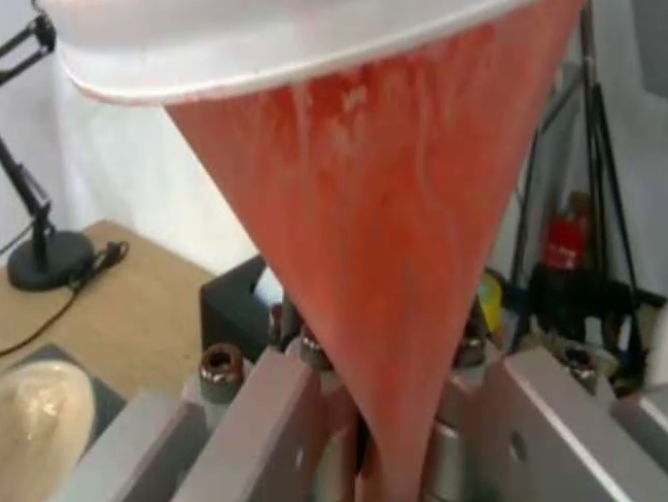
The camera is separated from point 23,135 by 108.7 cm.
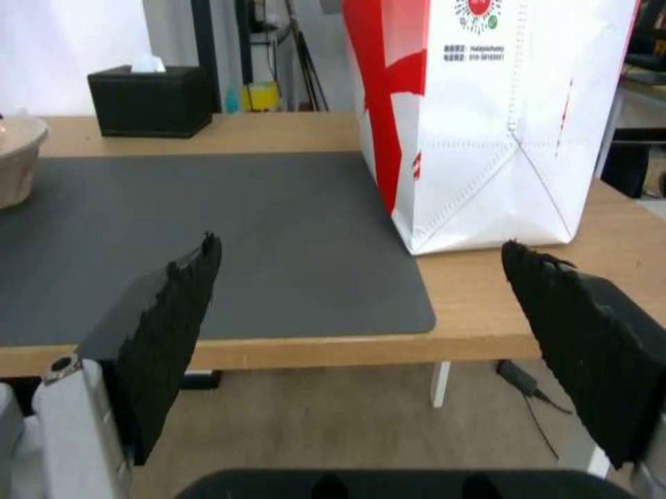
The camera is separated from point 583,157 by 36.0 cm.
